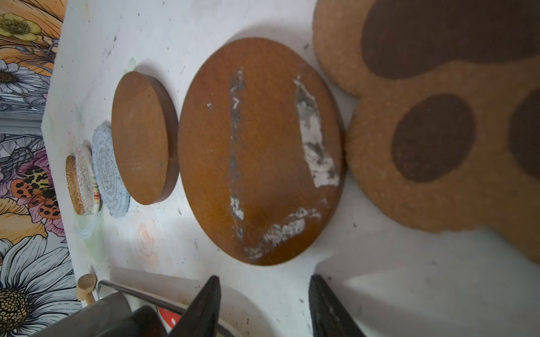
Question: For the fingers to point straight at the paw-shaped coaster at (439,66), how much horizontal and vertical travel is needed? I need it in centimeters.
Answer: right: 5.3 centimetres; up: 9.0 centimetres

